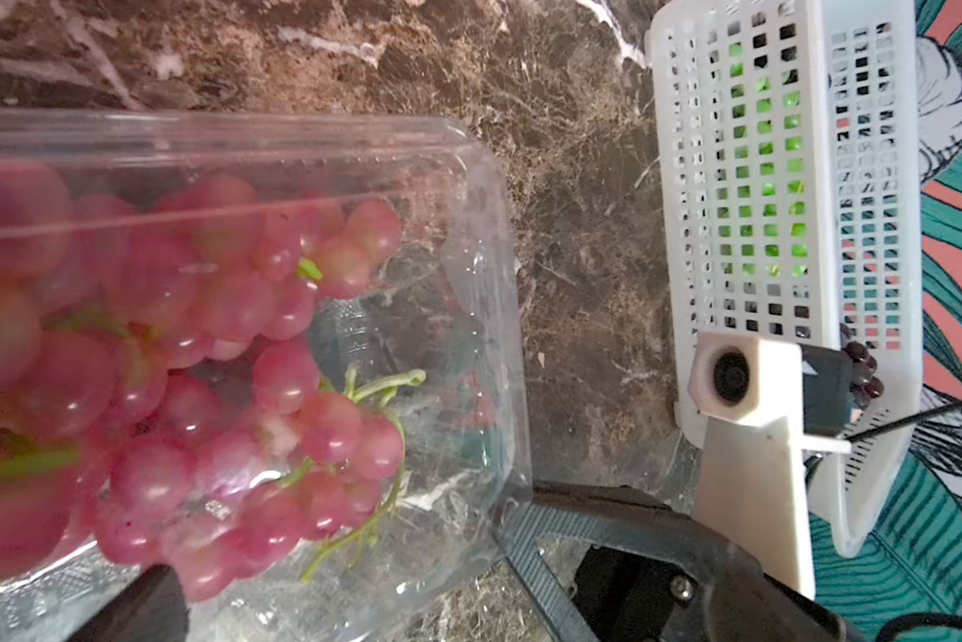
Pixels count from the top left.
Straight-line range from the fingertips to the stem @ (x=413, y=378): 0.129 m.
Straight-line range from the fingertips to the white basket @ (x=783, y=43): 0.299 m.
